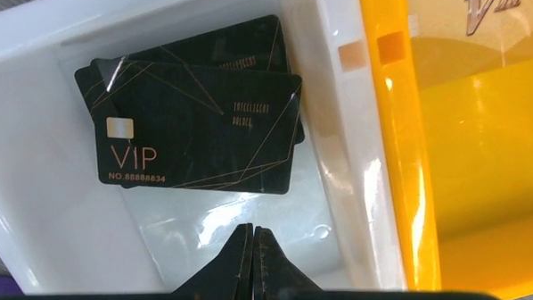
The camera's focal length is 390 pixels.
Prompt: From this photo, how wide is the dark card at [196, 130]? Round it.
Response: 5 cm.

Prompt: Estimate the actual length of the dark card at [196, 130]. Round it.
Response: 9 cm.

